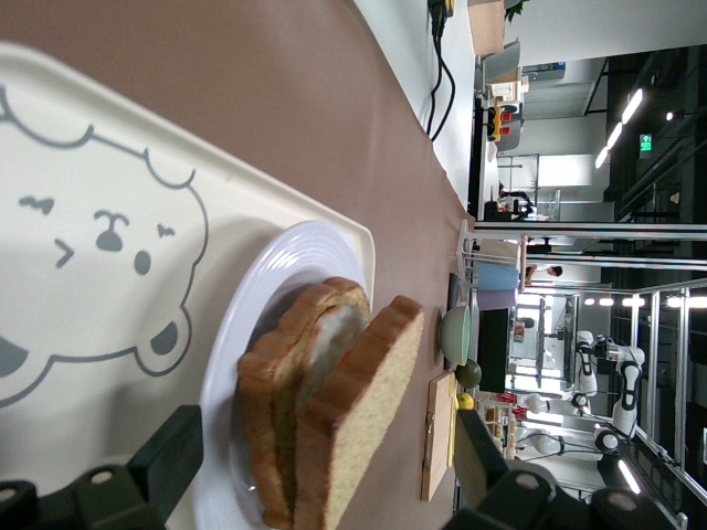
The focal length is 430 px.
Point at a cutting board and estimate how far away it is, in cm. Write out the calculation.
Location: (443, 387)
Endpoints: (433, 494), (443, 374)
Size in the image = √((443 − 433)² + (494 − 374)²) = 120 px
True size ≈ 25.5 cm
Distance from the camera = focal length × true size / size in the image = 430 × 25.5 / 120 = 91.4 cm
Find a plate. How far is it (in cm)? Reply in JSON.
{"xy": [310, 253], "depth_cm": 27.4}
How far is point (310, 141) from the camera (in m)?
0.339
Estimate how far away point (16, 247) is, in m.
0.140
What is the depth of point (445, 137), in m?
0.969
